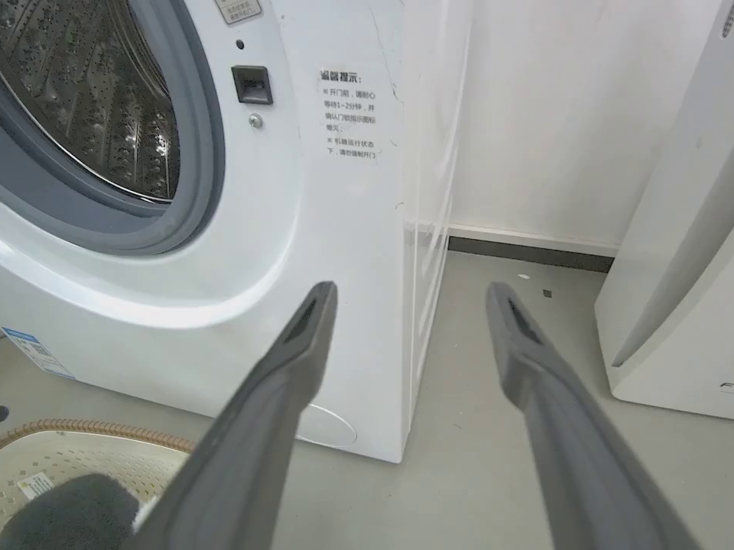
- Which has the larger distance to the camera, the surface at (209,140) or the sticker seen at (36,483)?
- the sticker seen at (36,483)
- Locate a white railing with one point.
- not in view
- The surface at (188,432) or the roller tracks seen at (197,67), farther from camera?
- no roller tracks visible
